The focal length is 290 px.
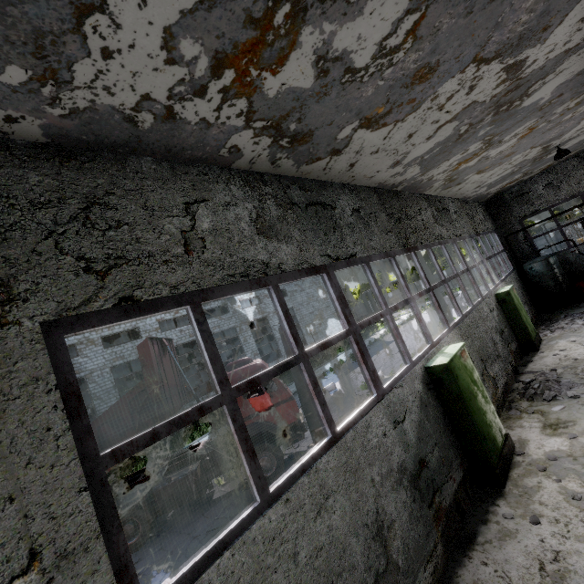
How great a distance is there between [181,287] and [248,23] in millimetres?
2600

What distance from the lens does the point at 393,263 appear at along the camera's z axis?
280 inches

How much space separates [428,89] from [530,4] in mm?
1337

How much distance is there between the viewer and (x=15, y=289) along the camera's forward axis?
2389mm

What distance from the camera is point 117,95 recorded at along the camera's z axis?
9.04ft

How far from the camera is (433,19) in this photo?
11.0ft

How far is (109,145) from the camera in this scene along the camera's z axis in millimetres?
3252

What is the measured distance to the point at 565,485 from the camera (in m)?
5.04

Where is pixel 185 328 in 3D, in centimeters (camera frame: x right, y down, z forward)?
(-1003, 340, 2756)

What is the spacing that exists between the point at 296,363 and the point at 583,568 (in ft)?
14.9

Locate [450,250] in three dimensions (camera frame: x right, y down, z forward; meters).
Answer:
(27.62, -7.24, 50.94)

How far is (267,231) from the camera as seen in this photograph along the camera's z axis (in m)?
4.55

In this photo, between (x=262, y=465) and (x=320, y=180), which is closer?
(x=320, y=180)

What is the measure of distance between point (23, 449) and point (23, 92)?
283 centimetres

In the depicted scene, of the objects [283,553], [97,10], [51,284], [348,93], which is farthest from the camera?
[348,93]

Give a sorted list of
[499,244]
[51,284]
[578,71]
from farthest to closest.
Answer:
[499,244], [578,71], [51,284]

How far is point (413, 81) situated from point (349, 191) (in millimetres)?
2677

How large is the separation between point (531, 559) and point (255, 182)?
6.88m

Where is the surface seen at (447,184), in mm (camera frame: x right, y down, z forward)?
(5574, -3841, 10461)

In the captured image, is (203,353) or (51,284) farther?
(203,353)

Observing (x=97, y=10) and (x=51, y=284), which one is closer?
(x=97, y=10)

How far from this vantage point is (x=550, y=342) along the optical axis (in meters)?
11.3

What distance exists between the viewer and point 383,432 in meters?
4.62
